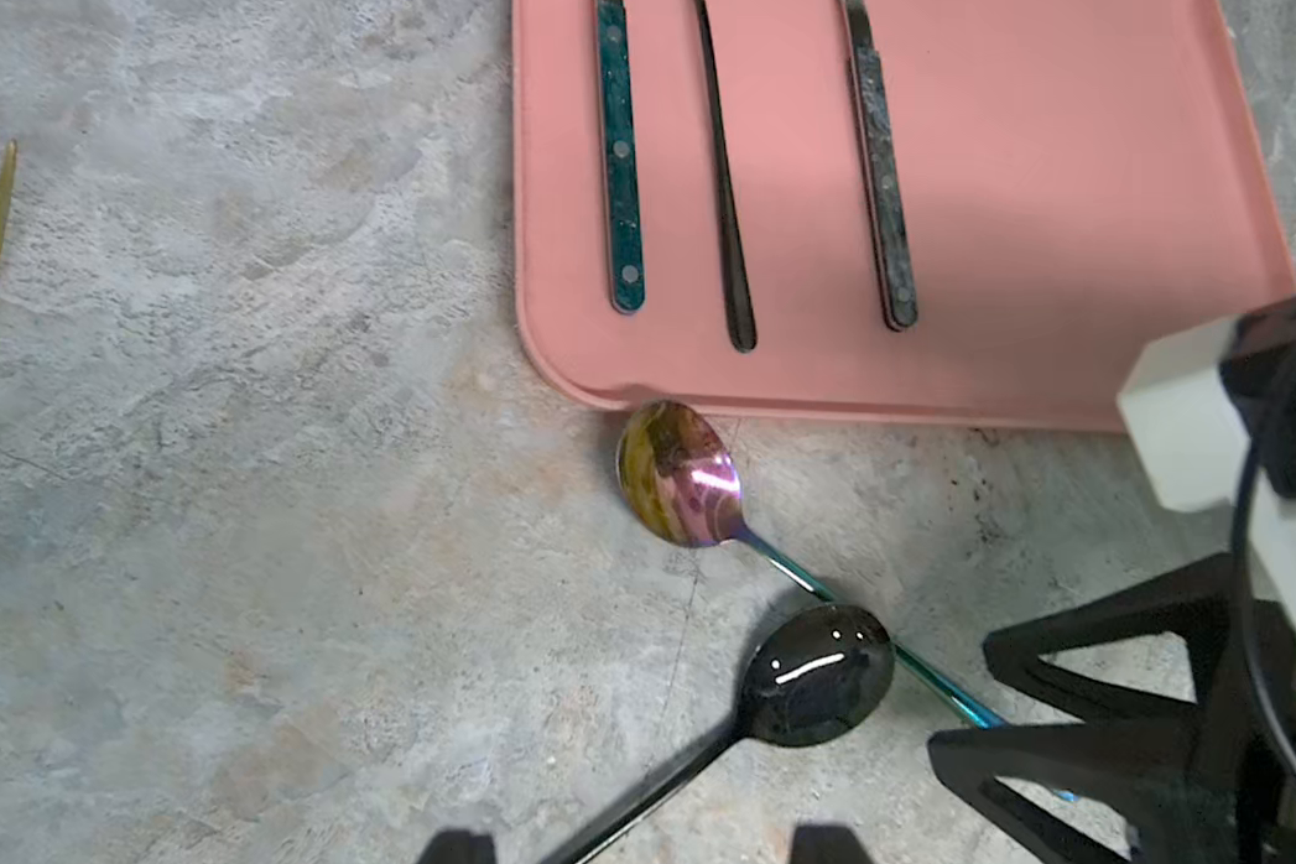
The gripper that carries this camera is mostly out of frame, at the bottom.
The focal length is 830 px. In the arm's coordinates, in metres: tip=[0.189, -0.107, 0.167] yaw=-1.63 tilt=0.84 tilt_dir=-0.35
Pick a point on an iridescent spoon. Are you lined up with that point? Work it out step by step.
Iridescent spoon: at (677, 472)
Spot straight below the gripper: (474, 757)
Offset right in the image ≈ 0.055 m
Offset up in the image ≈ 0.078 m
Image right, in the arm's axes = (cos(yaw), sin(yaw)) = (cos(-1.63), sin(-1.63)) = (-0.059, -0.998)
Image up, in the arm's axes = (-sin(yaw), cos(yaw)) = (0.998, -0.059)
Move = offset right × image right + offset up × image up = 0.055 × (-0.059, -0.998) + 0.078 × (0.998, -0.059) = (0.075, -0.059) m
New position = tip + move = (0.189, -0.107) + (0.075, -0.059) = (0.264, -0.166) m
Length of the move = √(0.075² + (-0.059)²) = 0.095 m
Lined up (within 0.02 m)? 0.095 ≥ 0.02, so no
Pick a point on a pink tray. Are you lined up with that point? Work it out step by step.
Pink tray: at (1091, 209)
Spot straight below the gripper: (474, 757)
Offset right in the image ≈ 0.266 m
Offset up in the image ≈ 0.212 m
Image right, in the arm's axes = (cos(yaw), sin(yaw)) = (cos(-1.63), sin(-1.63)) = (-0.059, -0.998)
Image up, in the arm's axes = (-sin(yaw), cos(yaw)) = (0.998, -0.059)
Move = offset right × image right + offset up × image up = 0.266 × (-0.059, -0.998) + 0.212 × (0.998, -0.059) = (0.196, -0.278) m
New position = tip + move = (0.189, -0.107) + (0.196, -0.278) = (0.385, -0.385) m
Length of the move = √(0.196² + (-0.278)²) = 0.340 m
Lined up (within 0.02 m)? 0.340 ≥ 0.02, so no
